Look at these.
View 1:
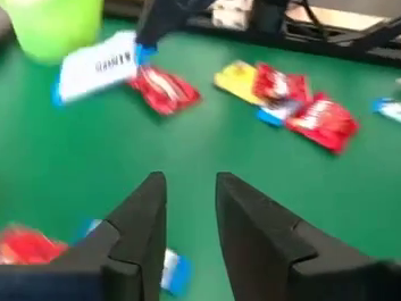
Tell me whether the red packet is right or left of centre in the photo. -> right
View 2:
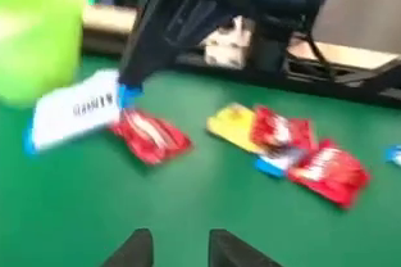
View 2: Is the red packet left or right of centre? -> right
